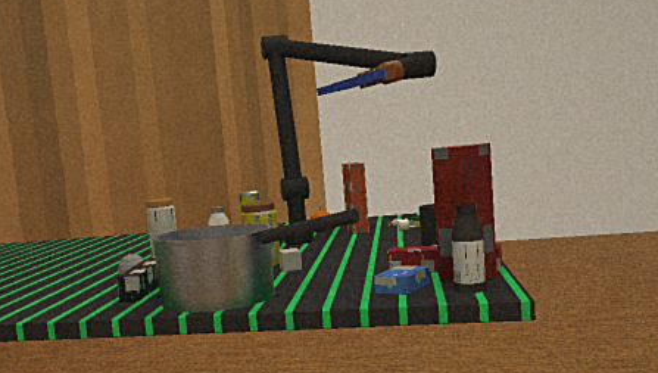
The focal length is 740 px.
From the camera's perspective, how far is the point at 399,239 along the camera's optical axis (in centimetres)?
175.4

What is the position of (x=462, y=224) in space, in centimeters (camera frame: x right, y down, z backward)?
(19.9, 6.0, -114.2)

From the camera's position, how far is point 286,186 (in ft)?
5.891

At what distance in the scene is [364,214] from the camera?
1920 mm

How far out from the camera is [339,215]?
1116mm

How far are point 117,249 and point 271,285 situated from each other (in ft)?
2.980

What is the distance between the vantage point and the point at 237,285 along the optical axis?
45.26 inches

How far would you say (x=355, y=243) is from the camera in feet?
5.706

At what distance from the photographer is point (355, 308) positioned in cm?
109.8

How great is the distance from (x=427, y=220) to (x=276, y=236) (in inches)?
15.88

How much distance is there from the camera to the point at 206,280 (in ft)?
3.727

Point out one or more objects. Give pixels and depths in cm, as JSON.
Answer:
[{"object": "box", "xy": [402, 279], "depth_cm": 116.4}, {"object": "pot", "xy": [225, 263], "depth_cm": 113.9}, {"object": "bottle", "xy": [468, 251], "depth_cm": 113.9}]

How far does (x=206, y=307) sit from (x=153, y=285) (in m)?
0.259

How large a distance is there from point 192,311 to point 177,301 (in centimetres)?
3.1

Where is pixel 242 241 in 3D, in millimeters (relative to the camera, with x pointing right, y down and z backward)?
(-137, 86, -1151)
